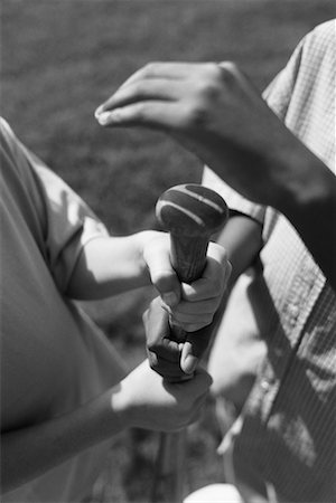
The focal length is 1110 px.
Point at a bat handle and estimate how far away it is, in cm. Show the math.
Pixel: (190, 228)
Edges: (179, 340), (194, 184)
Size in the image = sqrt((194 - 179)**2 + (340 - 184)**2) = 157 px
Actual size ~ 13.0 cm
Distance from the camera = focal length * actual size / size in the image = 1110 * 13.0 / 157 = 91.9 cm
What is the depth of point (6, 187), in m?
1.218
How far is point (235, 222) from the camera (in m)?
1.254
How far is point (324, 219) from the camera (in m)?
1.001
